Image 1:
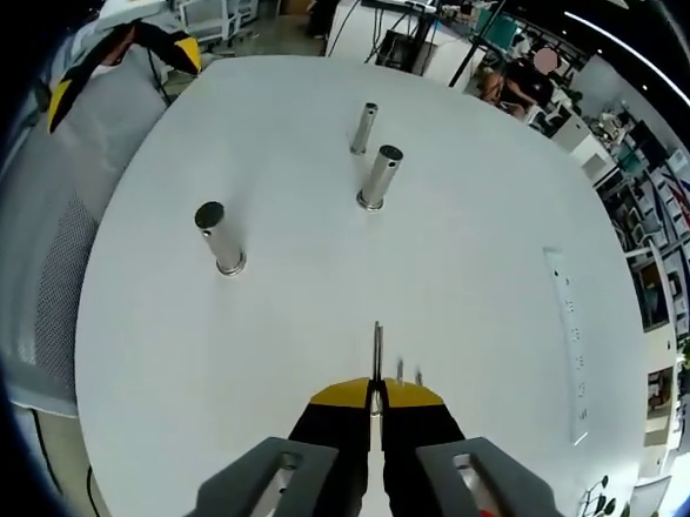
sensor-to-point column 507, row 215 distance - 0.284 metres
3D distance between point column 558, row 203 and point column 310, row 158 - 0.471 metres
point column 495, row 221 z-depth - 0.272 metres
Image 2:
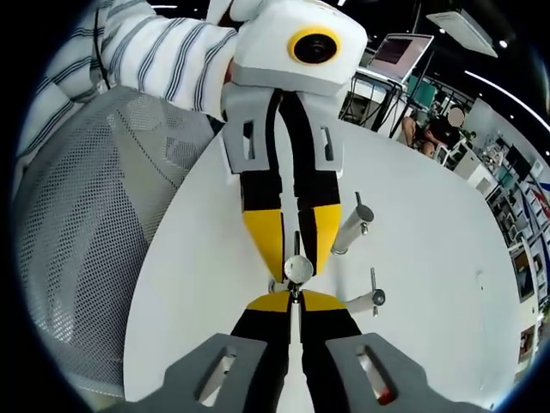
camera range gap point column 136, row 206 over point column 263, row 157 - 0.077 metres
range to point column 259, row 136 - 0.100 metres
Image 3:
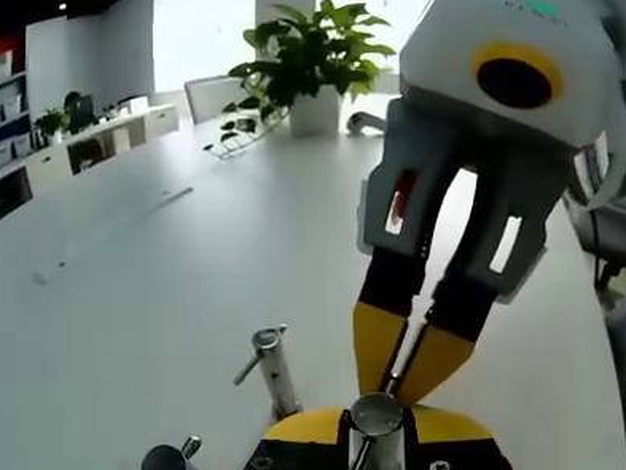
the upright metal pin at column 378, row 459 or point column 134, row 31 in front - the upright metal pin at column 378, row 459
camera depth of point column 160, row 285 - 0.303 metres
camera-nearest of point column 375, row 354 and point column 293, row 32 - point column 375, row 354
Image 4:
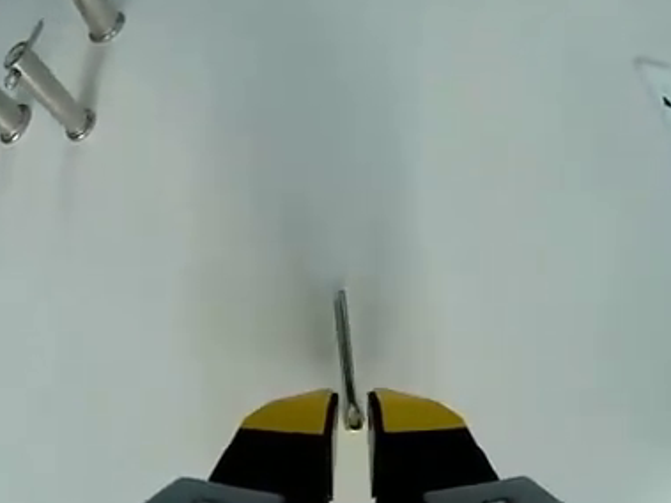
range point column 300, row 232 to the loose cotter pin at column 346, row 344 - 0.046 metres
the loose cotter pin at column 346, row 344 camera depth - 0.135 metres
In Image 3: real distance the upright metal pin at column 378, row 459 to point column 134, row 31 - 5.113 metres
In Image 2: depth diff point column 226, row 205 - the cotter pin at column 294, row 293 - 0.101 metres
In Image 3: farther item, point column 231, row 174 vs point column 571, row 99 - point column 231, row 174
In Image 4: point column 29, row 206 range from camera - 0.144 metres
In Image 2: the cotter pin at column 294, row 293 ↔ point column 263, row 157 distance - 0.085 metres
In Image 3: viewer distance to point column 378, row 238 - 0.127 metres
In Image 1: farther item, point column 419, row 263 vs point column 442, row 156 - point column 442, row 156
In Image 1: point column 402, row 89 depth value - 0.381 metres
